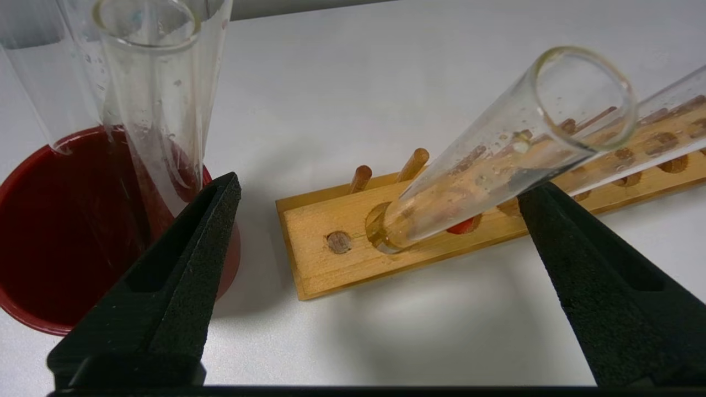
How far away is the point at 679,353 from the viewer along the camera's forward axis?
0.205 feet

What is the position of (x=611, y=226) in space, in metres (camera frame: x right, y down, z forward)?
(0.194, 0.023, 0.262)

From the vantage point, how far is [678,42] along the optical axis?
32.7 centimetres

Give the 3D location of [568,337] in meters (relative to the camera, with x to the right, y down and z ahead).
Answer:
(0.143, 0.093, 0.230)

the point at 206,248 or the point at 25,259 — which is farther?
the point at 25,259

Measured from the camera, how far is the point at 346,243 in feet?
0.467

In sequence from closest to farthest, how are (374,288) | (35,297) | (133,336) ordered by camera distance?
(133,336) < (35,297) < (374,288)

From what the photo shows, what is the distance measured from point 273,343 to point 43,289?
0.377ft

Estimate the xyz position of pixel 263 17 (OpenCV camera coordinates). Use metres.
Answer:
(-0.069, -0.144, 0.285)

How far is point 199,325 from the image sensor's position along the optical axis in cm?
8.7

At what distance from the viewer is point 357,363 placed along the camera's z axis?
0.210m

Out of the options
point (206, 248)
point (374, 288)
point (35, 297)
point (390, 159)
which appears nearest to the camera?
point (206, 248)

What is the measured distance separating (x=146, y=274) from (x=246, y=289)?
0.145 meters

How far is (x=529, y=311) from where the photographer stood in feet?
0.760

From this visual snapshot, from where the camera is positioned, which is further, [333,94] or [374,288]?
[333,94]

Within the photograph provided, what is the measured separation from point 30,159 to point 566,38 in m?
0.383

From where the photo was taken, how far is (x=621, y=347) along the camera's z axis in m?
0.073

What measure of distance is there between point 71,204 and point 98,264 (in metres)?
0.037

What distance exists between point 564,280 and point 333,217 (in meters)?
0.082

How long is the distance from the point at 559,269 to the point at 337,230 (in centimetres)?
7.8

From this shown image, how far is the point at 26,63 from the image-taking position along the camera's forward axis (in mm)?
252

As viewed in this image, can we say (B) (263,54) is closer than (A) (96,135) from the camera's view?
No

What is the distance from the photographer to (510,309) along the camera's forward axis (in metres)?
0.230
